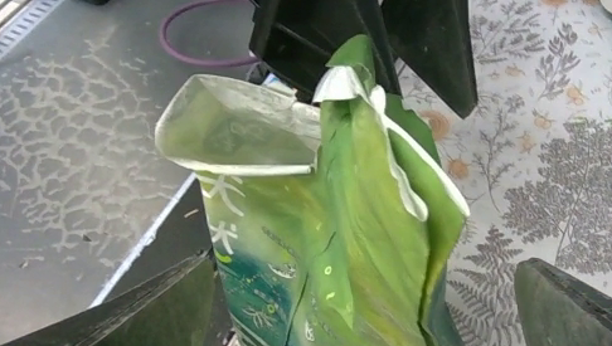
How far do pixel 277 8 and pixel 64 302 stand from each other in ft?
1.21

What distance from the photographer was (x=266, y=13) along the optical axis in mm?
240

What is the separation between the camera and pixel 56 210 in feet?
1.81

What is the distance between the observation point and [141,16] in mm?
695

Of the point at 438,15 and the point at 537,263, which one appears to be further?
the point at 438,15

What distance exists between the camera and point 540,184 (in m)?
0.45

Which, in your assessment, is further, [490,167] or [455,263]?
[490,167]

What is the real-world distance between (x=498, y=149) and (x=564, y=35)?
161 mm

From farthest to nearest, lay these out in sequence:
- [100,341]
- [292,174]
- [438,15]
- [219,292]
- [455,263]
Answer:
[219,292] > [455,263] > [438,15] > [292,174] > [100,341]

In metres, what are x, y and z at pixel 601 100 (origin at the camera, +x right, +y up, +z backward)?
(0.277, 0.069, -0.487)

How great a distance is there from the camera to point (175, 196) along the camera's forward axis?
529mm

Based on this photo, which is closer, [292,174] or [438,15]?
[292,174]

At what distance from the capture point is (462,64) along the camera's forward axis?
275 millimetres

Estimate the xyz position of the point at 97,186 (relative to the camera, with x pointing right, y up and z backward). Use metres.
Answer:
(-0.202, -0.015, -0.557)

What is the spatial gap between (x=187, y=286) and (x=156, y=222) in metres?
0.40

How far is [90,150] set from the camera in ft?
1.93

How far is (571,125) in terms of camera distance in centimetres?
47.9

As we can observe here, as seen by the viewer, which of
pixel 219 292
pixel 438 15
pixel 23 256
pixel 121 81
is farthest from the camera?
pixel 121 81

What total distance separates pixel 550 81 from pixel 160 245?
398mm

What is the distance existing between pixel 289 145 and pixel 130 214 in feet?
1.08

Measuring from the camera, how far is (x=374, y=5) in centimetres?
22.5

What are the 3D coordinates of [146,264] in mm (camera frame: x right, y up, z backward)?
(-138, -81, -492)

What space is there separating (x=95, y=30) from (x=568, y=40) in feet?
1.79
